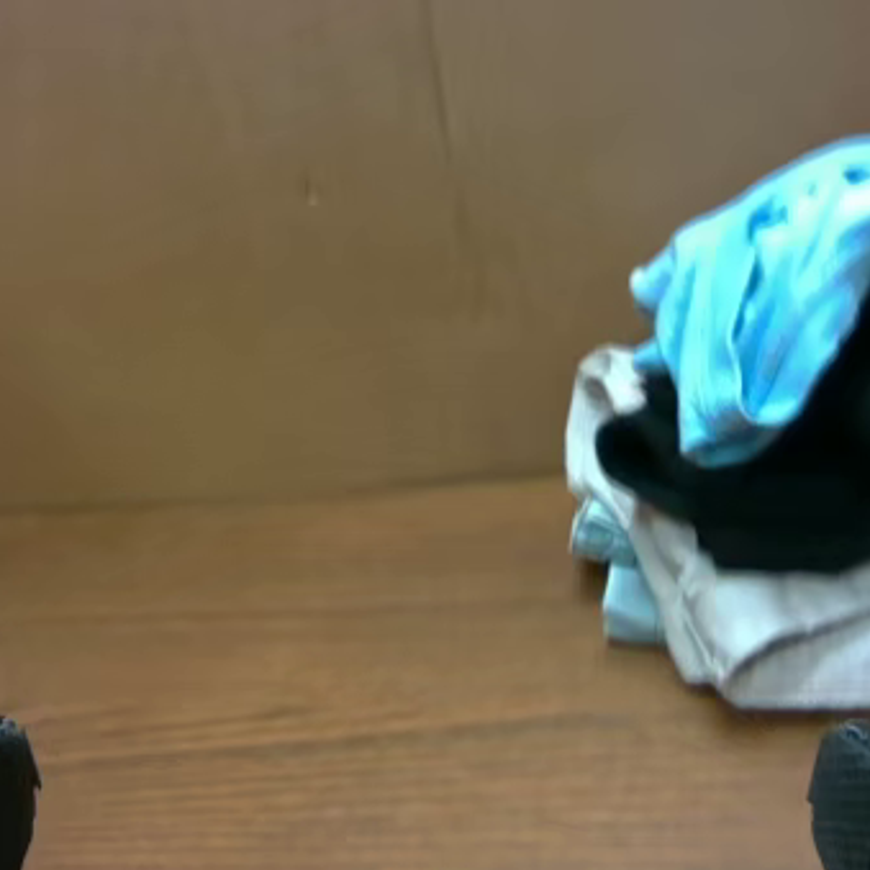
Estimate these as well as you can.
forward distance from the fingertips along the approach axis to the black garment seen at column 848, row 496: 23.5 cm
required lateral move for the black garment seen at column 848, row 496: right
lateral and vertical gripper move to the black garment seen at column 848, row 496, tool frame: right 17.5 cm and down 8.6 cm
